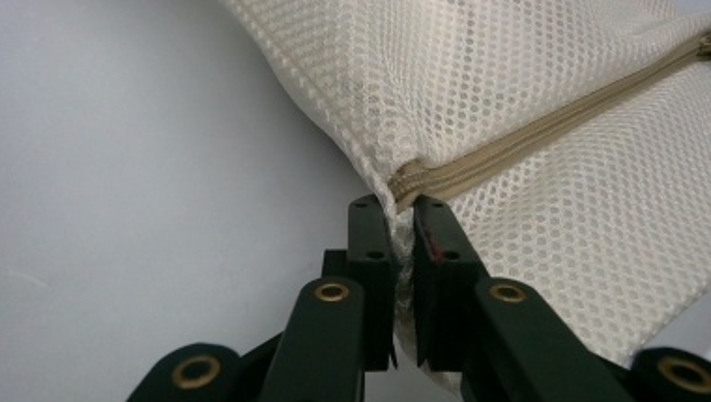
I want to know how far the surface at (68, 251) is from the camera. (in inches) The camera is 5.5 in from the surface at (68, 251).
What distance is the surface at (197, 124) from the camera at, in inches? Somewhere near 7.4 in.
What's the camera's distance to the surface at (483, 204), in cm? Somewhere near 14.1 cm.
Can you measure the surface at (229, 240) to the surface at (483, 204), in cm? Just about 9.3 cm.
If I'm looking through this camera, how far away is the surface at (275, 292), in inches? It's roughly 5.4 in from the lens.
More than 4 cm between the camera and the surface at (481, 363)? yep
